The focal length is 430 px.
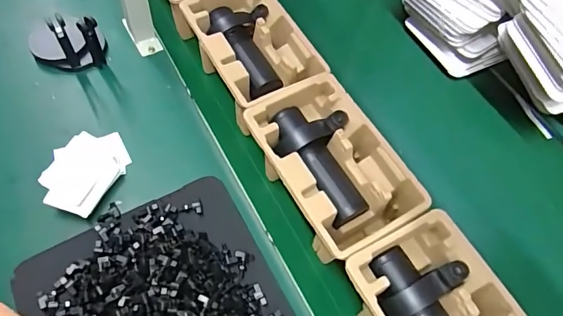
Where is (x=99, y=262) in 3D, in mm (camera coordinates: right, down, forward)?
(-232, 132, 540)

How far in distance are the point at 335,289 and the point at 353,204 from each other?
0.13 metres

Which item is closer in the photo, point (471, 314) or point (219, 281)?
point (471, 314)

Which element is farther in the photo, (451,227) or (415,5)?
(415,5)

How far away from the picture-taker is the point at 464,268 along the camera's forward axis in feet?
1.70

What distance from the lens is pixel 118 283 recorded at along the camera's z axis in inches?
20.47

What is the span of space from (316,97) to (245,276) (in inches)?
10.44

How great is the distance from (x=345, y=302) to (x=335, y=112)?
10.14 inches

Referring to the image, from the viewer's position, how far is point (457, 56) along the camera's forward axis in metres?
0.78

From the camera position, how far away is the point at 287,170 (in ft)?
1.77

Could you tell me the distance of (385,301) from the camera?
50.5 cm

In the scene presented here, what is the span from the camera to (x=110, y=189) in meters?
0.60

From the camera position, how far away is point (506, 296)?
0.50 m

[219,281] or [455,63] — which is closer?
[219,281]

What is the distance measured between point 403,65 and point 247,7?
39.1cm

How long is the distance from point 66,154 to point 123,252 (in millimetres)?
161

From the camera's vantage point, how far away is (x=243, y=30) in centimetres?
67.2

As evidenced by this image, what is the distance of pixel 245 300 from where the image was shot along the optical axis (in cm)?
54.3

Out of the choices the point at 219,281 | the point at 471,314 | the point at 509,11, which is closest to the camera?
the point at 471,314

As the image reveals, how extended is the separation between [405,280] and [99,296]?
363mm

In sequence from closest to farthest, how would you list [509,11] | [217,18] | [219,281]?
[219,281], [217,18], [509,11]

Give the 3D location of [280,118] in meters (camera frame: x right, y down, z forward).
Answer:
(-0.003, -0.055, 0.593)

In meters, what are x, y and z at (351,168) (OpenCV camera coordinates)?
(0.092, 0.013, 0.586)
